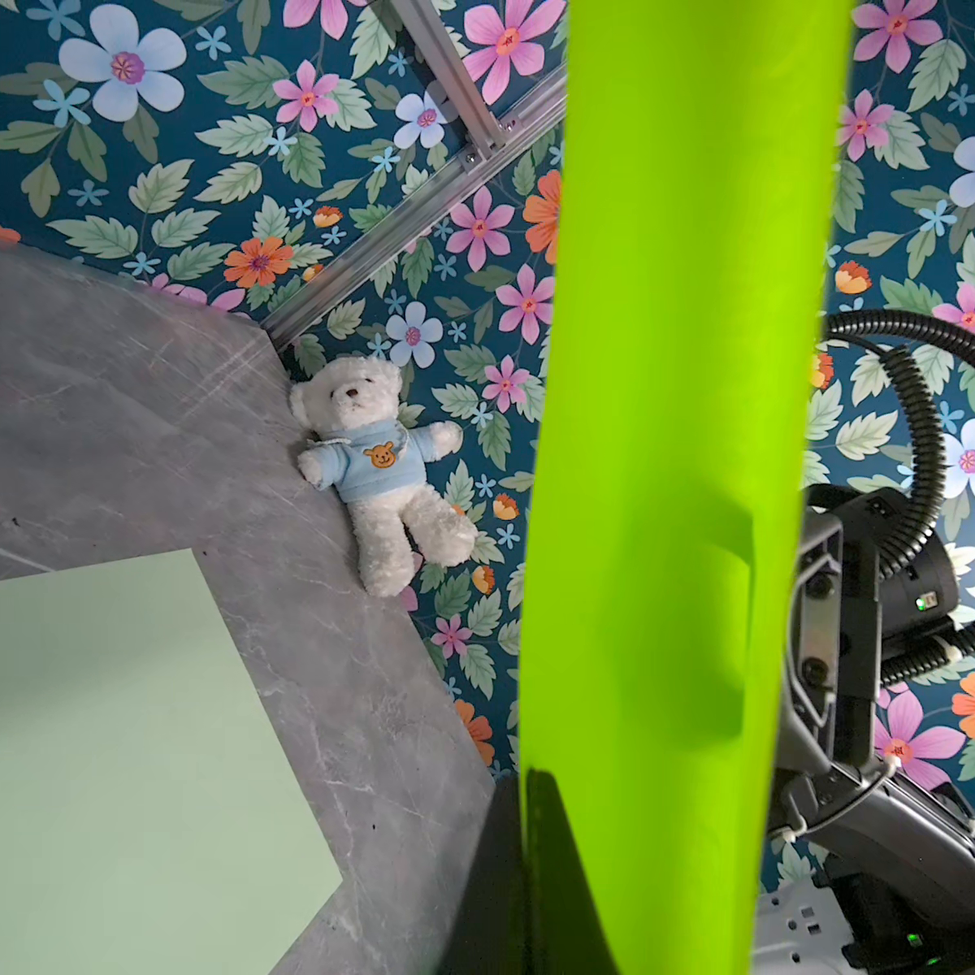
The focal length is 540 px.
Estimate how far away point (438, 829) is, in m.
0.599
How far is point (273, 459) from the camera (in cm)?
65.9
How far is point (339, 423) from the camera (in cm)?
71.6
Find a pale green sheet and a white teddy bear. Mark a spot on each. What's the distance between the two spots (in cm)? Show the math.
Pale green sheet: at (118, 810), depth ≈ 35.2 cm
White teddy bear: at (373, 455), depth ≈ 71.8 cm
Difference in the image plane ≈ 24.3 cm
Depth difference = 71.8 − 35.2 = 36.6 cm
Straight-line distance = √(difference in the image plane² + depth difference²) = √(24.3² + 36.6²) = 43.9 cm
